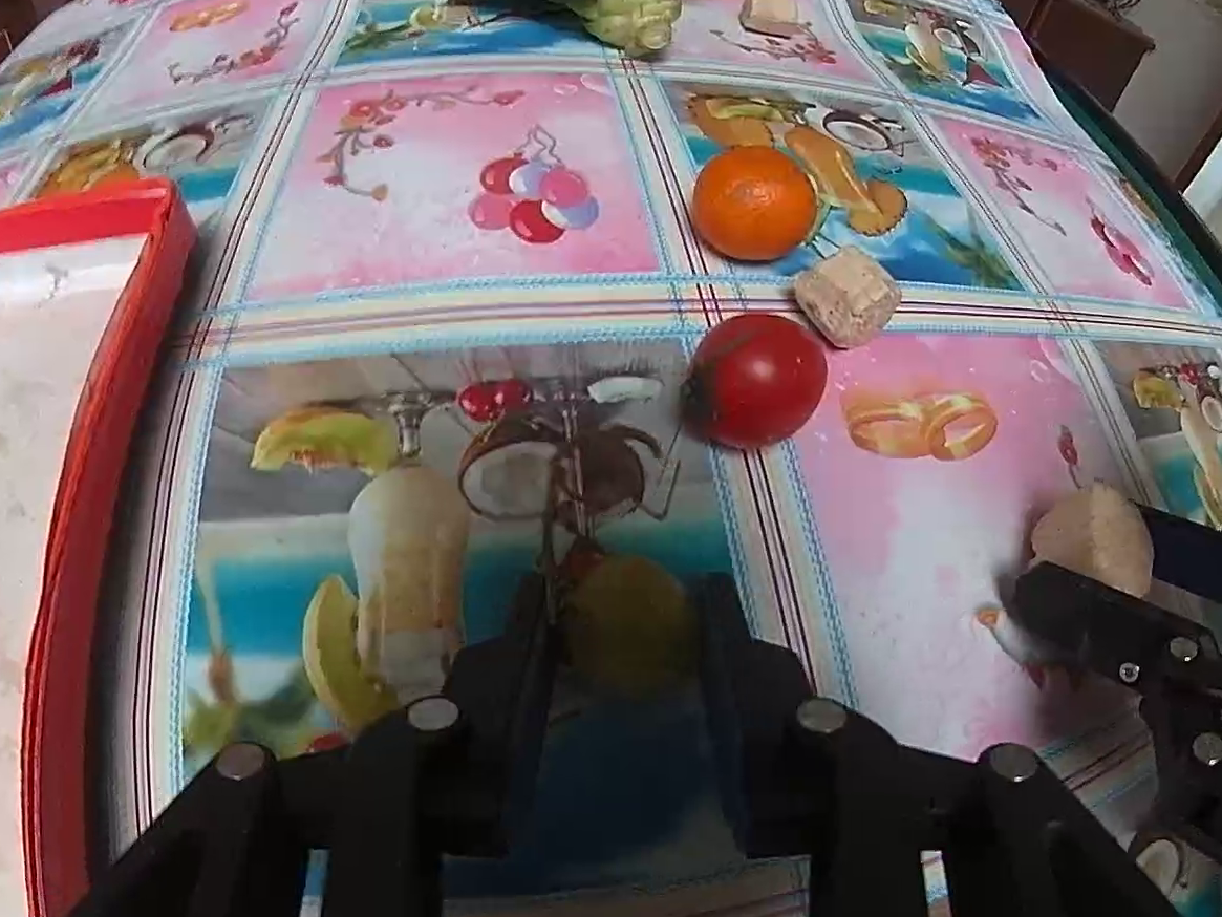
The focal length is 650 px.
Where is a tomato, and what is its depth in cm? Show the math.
Location: (759, 381)
Endpoints: (732, 449), (780, 315)
Size in pixels = √((780 - 732)² + (449 - 315)²) = 142 px
Physical size ≈ 3.1 cm
Depth = focal length · physical size / size in pixels = 650 · 3.1 / 142 = 14.2 cm
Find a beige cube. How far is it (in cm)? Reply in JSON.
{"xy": [845, 297], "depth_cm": 15.8}
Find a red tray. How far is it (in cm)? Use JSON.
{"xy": [141, 334], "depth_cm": 12.2}
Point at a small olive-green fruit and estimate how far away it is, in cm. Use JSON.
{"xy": [628, 627], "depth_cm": 10.2}
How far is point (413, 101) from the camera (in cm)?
21.8
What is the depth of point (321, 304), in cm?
16.0
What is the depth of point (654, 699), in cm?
11.9
